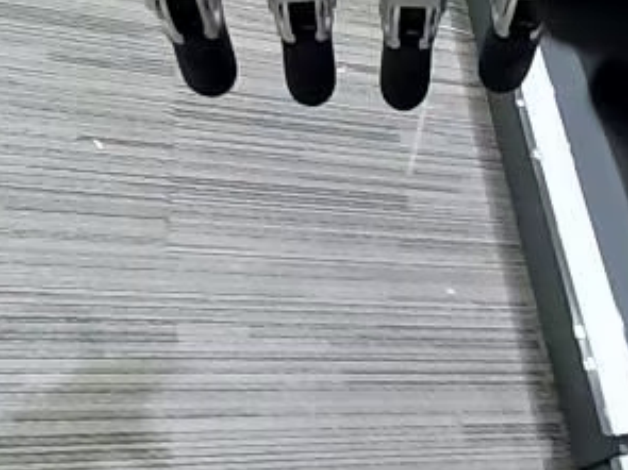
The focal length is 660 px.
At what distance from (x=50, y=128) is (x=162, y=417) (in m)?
0.37

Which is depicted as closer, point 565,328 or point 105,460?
point 105,460

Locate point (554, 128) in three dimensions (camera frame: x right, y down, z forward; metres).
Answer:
(0.298, -0.132, 0.798)

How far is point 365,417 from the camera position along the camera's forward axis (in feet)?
2.33

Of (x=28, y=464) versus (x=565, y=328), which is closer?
(x=28, y=464)

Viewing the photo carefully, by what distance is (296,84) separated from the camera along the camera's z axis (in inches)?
7.89

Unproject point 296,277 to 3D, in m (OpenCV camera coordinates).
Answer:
(-0.019, 0.050, 0.781)

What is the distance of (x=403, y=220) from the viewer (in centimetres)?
86.1

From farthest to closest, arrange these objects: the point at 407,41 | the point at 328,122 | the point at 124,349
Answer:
the point at 328,122 → the point at 124,349 → the point at 407,41

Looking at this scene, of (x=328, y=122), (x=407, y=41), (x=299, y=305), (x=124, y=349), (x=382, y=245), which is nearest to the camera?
(x=407, y=41)

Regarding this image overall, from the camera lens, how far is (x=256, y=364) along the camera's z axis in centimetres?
71.4

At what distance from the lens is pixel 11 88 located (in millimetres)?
843

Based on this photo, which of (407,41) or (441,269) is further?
(441,269)

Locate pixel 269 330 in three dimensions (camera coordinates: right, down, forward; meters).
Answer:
(-0.047, 0.105, 0.738)

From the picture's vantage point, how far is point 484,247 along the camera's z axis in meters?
0.87

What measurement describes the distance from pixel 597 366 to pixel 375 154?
413 mm

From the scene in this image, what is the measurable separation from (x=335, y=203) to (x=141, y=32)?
1.158ft

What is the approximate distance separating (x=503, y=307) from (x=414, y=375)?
16.3cm

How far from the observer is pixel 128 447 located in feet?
2.12

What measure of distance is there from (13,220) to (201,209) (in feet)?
0.62

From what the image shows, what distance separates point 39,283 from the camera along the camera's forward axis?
0.71 meters

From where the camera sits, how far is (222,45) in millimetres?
187

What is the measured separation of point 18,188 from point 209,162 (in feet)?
0.68
